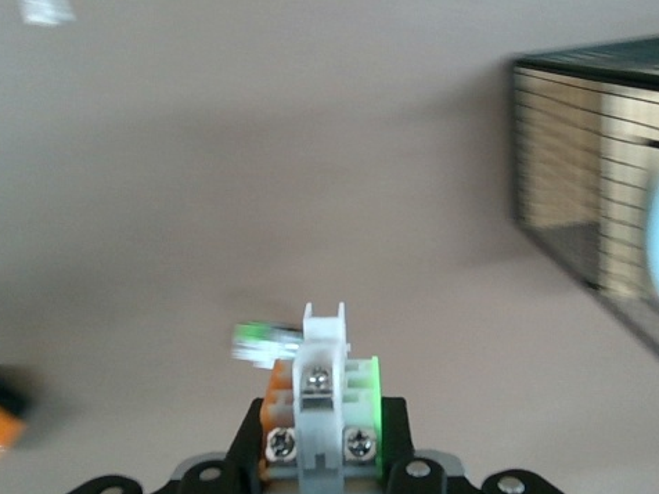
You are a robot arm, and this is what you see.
The picture puts the terminal block at 320,386 at a depth of 13.2 cm.
The picture puts the spot at 306,464 at a depth of 13.0 cm.
The spot at 618,170 sits 34.0 cm from the camera.
The actual distance between the spot at 602,18 and the terminal block at 320,386 is close to 44.8 cm.
In this image, the depth of the spot at 602,18 is roughly 43.5 cm.
Measured point to point, the spot at 460,453 and the spot at 503,83 are 40.5 cm apart.
The depth of the spot at 175,375 is 55.4 cm.
